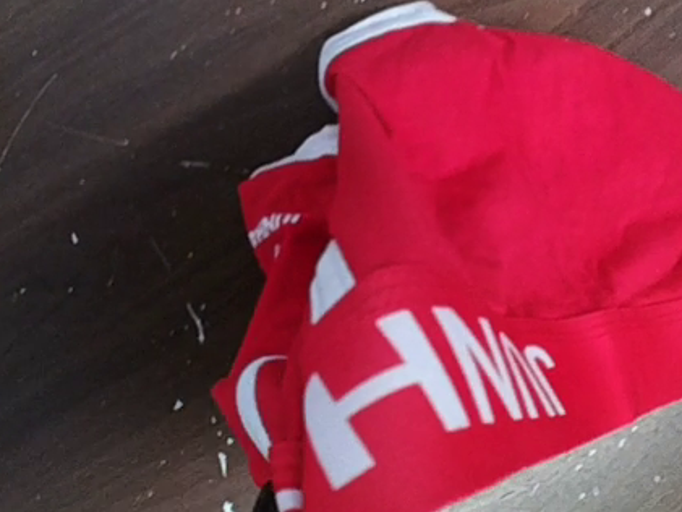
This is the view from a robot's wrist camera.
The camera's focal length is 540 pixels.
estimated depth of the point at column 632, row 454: 20.3 centimetres
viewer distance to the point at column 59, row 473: 20.0 centimetres
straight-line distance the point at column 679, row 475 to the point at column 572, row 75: 17.9 centimetres
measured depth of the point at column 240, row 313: 20.5 centimetres
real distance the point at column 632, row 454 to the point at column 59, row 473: 24.5 centimetres
